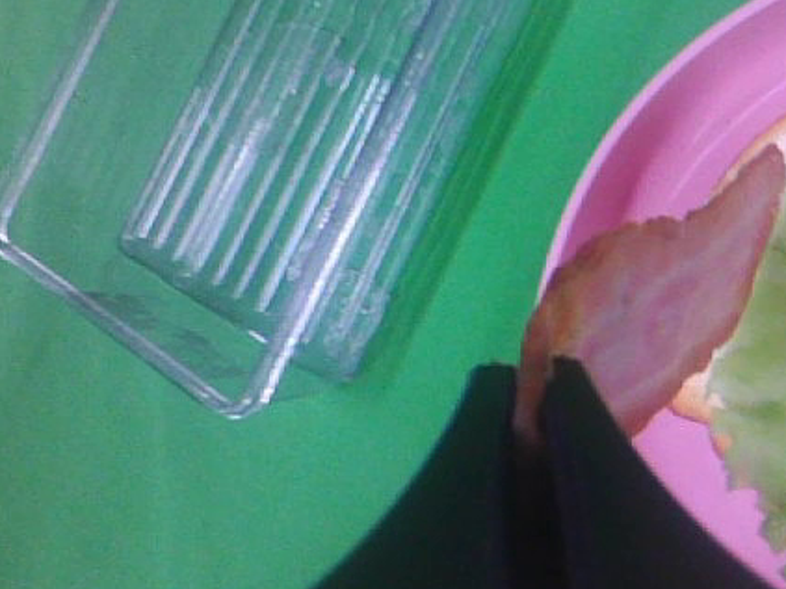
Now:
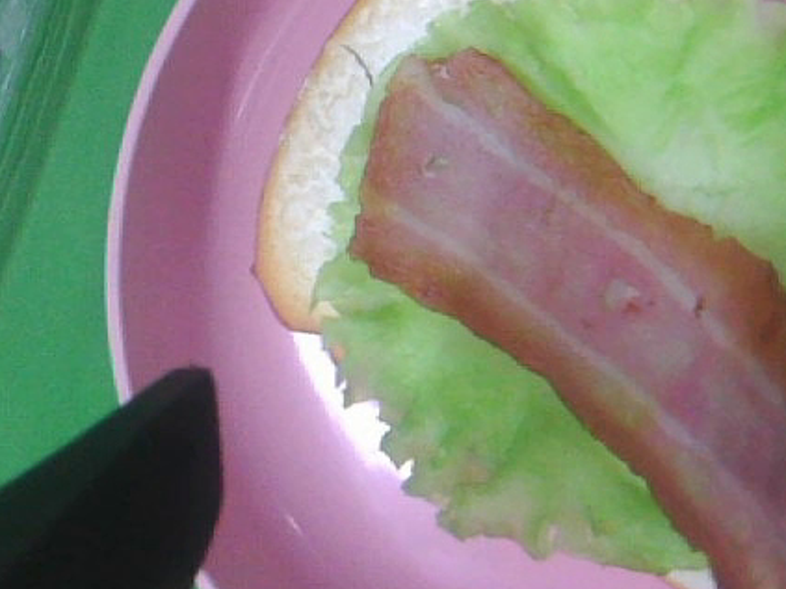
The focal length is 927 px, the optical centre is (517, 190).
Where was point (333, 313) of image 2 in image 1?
[724, 405]
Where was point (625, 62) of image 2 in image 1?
out of view
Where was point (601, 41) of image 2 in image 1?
out of view
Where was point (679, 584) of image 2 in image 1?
out of view
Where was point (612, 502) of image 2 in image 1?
out of view
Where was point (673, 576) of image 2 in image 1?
out of view
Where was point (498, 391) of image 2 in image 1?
out of view
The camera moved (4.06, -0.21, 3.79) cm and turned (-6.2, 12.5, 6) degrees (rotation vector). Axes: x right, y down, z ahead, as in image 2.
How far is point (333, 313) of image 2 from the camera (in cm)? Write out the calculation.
In image 1: (724, 405)
Lens distortion: small
Without the rotation = (724, 405) rotated by (6.2, -12.5, -6) degrees = (532, 286)
Disparity in x = 532 - 333 = 199 px
Pixels from centre = 532 - 517 = 15 px
Depth = (focal length × move right - pixels from centre × move ahead) / disparity = (927 × 4.06 - 15 × 3.79) / 199 = (3763.62 - 56.85) / 199 = 3706.77 / 199 = 18.6 cm
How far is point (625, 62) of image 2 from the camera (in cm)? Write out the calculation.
In image 1: out of view, so can't triangulate
Depth ≈ 18.5 cm
